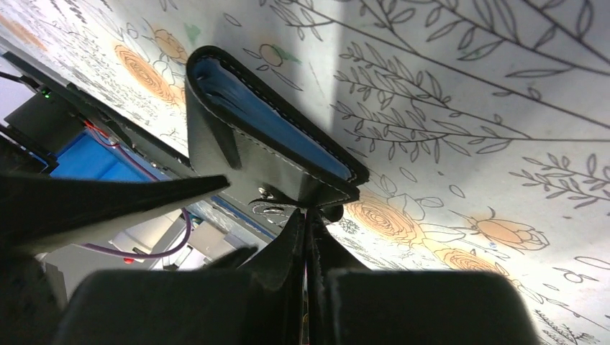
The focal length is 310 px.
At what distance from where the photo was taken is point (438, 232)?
0.399 ft

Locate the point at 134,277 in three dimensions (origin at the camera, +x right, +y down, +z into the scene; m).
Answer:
(-0.019, 0.011, 0.034)

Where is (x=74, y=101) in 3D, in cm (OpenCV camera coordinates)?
(-27.5, -8.8, 36.3)

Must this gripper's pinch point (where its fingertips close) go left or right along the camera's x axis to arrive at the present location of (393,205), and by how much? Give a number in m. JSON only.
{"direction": "right", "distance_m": 0.035}

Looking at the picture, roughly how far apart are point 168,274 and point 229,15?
8.0 centimetres

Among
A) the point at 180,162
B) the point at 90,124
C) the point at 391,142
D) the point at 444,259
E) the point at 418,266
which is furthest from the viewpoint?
the point at 90,124

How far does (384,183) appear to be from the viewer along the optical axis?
0.116m

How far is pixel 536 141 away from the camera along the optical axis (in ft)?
0.212

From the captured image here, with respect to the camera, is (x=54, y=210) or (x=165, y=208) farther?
(x=165, y=208)

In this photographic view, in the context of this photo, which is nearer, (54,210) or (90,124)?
(54,210)

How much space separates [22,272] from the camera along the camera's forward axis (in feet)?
0.363

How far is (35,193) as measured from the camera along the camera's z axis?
8.2cm

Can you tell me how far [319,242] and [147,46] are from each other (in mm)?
116

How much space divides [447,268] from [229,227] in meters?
0.441

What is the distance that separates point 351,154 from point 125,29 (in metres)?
0.116

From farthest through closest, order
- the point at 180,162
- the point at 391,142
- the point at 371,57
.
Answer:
the point at 180,162, the point at 391,142, the point at 371,57

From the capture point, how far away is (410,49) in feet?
0.212

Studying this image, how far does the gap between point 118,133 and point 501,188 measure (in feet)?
1.301

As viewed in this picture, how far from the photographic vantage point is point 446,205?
103 mm

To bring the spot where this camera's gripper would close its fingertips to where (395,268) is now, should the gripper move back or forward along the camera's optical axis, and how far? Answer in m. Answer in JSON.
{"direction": "forward", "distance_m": 0.041}

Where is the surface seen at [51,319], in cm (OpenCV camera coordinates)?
(-9.7, 5.4, 11.6)

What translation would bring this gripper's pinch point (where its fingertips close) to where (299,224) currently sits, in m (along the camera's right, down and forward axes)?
(-0.002, 0.001, -0.028)

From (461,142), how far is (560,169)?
0.021 metres

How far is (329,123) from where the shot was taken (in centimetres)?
10.5

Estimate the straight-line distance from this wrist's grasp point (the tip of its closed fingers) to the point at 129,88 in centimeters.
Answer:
15.3

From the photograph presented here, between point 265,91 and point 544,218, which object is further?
point 265,91

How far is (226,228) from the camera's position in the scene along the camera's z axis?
59.3cm
